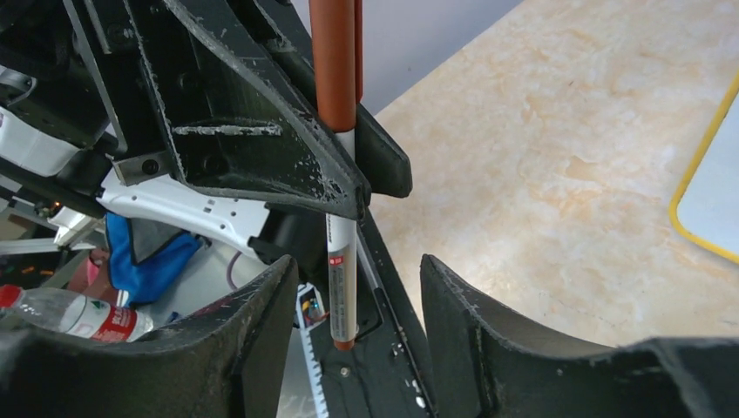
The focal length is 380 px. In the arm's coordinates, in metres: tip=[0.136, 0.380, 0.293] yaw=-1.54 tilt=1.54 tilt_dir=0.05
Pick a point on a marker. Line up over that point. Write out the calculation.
Marker: at (335, 45)
Where the gripper would land: (359, 263)
Offset right in the picture ≈ 0.038 m (measured in the arm's xy plane; from this camera angle, the point appears left of the landing spot)
Offset up in the picture ≈ 0.016 m
Picture right, in the arm's axes = (cos(yaw), sin(yaw)) = (cos(-1.54), sin(-1.54)) = (0.031, -1.000)
Picture up, in the arm's axes = (-sin(yaw), cos(yaw)) = (1.000, 0.031)
Move = offset right × picture right + offset up × picture up = 0.038 × (0.031, -1.000) + 0.016 × (1.000, 0.031) = (0.017, -0.038) m
New position = tip + move = (0.136, 0.380) + (0.017, -0.038) = (0.153, 0.342) m
Length of the move = √(0.017² + (-0.038)²) = 0.042 m
Already lined up (within 0.02 m)? 0.042 ≥ 0.02, so no
